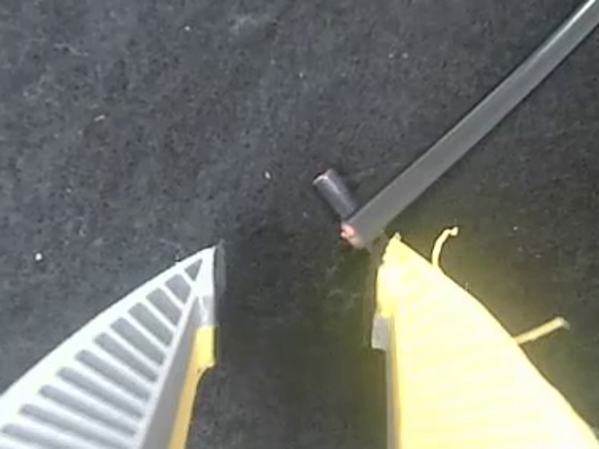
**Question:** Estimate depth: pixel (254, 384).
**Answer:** 13.7 centimeters

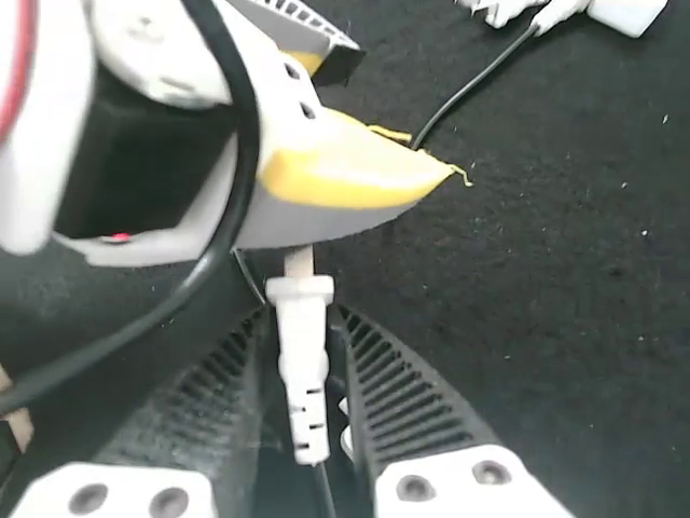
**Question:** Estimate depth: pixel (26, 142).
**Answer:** 6.3 centimeters

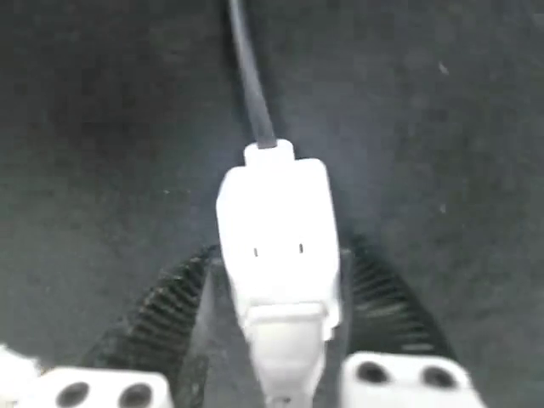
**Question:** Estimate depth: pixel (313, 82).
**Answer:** 9.3 centimeters

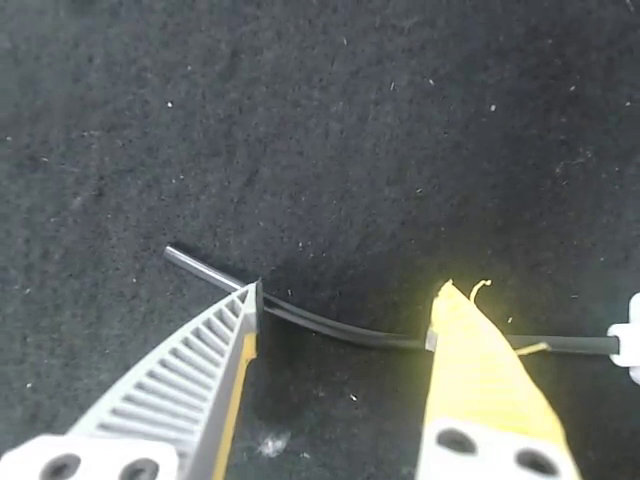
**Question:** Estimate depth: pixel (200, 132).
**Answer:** 13.0 centimeters

